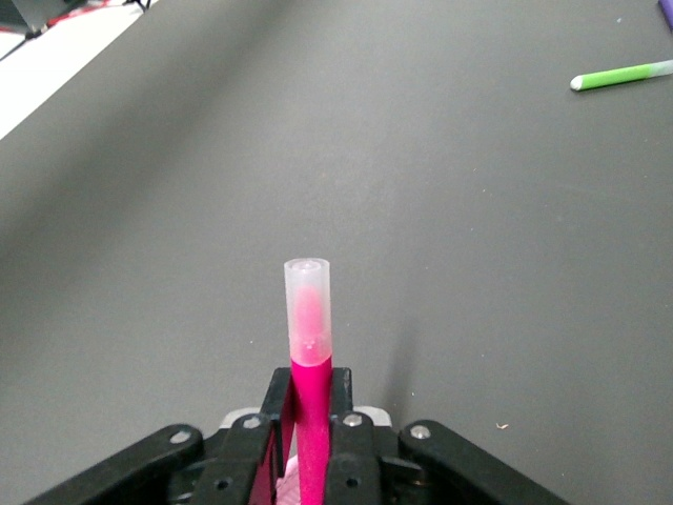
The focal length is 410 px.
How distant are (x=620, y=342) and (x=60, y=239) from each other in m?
0.474

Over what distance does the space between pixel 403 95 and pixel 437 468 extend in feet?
1.484

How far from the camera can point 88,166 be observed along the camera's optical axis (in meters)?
0.419

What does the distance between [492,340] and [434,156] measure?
0.202m

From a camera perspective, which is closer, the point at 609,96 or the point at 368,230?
the point at 368,230

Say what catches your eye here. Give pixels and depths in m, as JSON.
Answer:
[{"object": "pink marker", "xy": [310, 359], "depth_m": 0.141}]

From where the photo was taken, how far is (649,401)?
0.277m

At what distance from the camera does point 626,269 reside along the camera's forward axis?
337mm

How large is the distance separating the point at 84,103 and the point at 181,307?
12.76 inches

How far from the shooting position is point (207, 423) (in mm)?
274

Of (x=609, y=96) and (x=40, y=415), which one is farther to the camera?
(x=609, y=96)

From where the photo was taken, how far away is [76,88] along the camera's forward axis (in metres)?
0.497

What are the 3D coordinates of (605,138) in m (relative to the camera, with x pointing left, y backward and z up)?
(-0.282, -0.429, 0.126)

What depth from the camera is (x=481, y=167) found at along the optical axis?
408mm

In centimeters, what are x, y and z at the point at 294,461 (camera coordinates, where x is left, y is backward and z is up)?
(2.1, -18.8, -9.5)

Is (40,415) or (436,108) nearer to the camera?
(40,415)

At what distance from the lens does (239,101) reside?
1.561 feet

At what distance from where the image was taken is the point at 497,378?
0.945ft
